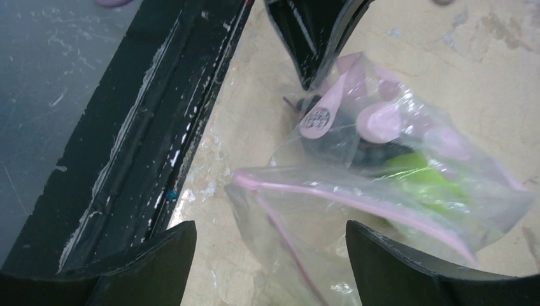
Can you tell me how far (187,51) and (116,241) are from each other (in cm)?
21.7

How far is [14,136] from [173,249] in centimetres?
29.6

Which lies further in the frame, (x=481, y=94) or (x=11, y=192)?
(x=481, y=94)

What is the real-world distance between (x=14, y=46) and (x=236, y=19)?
0.810 feet

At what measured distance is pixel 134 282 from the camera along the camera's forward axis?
0.08m

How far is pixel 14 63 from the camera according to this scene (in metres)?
0.30

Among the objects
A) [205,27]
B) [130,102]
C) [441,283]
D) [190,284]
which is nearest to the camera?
[441,283]

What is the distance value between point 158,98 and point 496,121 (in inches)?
15.41

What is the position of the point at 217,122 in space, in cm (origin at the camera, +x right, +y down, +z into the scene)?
(-6.3, -3.7, 30.6)

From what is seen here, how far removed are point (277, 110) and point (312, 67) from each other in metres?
0.09

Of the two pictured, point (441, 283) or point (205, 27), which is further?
point (205, 27)

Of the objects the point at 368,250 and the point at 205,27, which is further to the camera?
the point at 205,27

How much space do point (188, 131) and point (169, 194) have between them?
6.9 cm

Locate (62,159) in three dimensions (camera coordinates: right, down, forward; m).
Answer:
(-0.217, 0.003, 0.278)

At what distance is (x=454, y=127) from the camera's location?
1.049 ft

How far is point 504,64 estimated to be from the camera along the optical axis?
34.2cm

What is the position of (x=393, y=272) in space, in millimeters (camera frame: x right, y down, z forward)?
(39, 38, 90)

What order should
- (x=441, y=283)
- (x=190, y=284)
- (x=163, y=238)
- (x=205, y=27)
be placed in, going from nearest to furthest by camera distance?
1. (x=441, y=283)
2. (x=163, y=238)
3. (x=190, y=284)
4. (x=205, y=27)

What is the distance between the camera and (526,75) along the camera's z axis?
34.0cm

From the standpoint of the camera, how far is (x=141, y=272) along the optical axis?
79mm

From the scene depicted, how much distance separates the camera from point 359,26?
13.51 inches

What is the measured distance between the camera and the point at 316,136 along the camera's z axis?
170mm

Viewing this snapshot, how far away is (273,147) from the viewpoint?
302 mm
